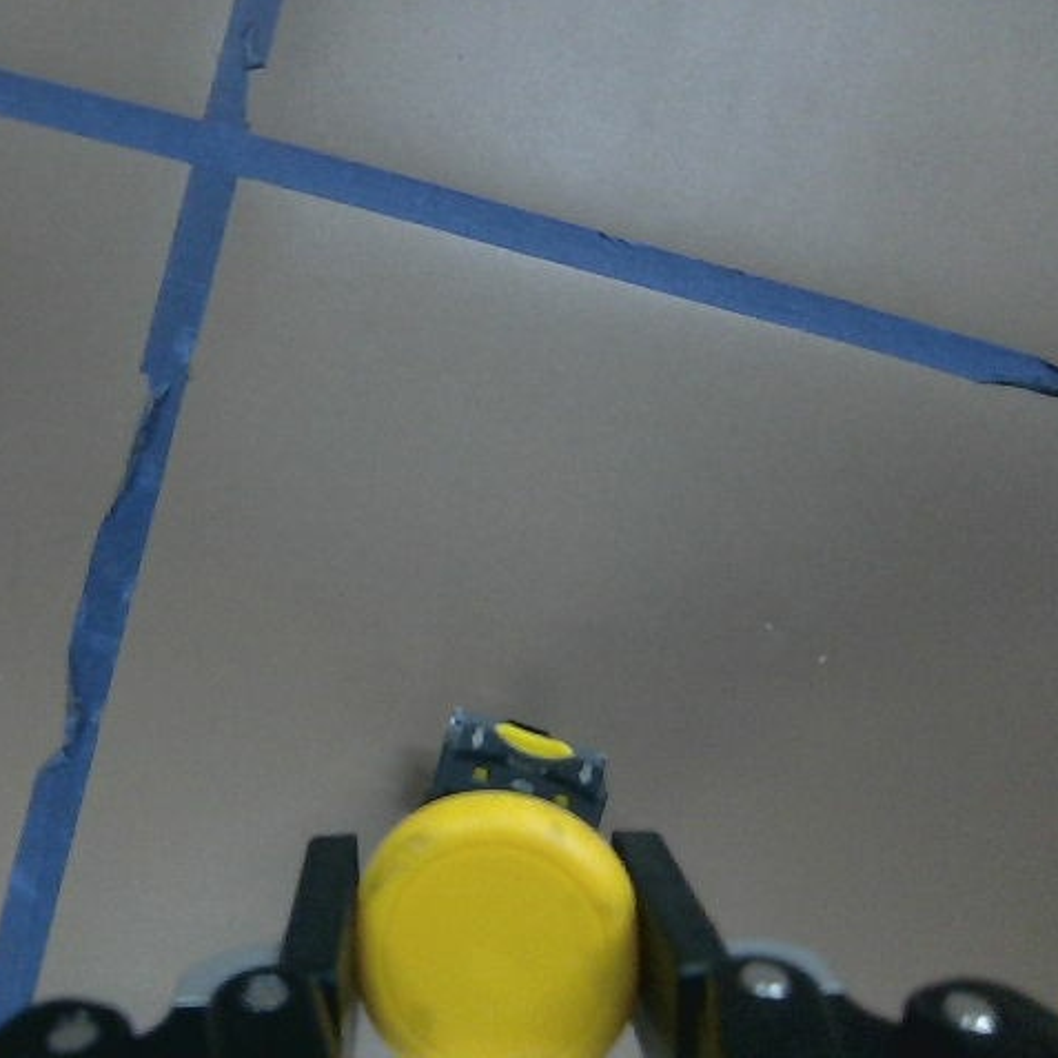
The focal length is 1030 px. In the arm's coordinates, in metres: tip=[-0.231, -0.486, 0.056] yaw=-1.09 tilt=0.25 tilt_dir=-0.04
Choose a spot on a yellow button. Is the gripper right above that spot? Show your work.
Yellow button: pixel (497, 923)
Going straight down, the gripper lands at: (484, 904)
Error right in the image ~ -0.002 m
Error up in the image ~ 0.003 m
Image right, in the arm's axes = (cos(yaw), sin(yaw)) = (cos(-1.09), sin(-1.09)) = (0.462, -0.887)
Image up, in the arm's axes = (-sin(yaw), cos(yaw)) = (0.887, 0.462)
Move = error right * image right + error up * image up = -0.002 * (0.462, -0.887) + 0.003 * (0.887, 0.462) = (0.002, 0.003) m
Goal = tip + move = (-0.231, -0.486) + (0.002, 0.003) = (-0.229, -0.483) m
Distance to move = sqrt(0.002**2 + 0.003**2) = 0.004 m
Lined up (within 0.02 m)? 0.004 < 0.02, so yes
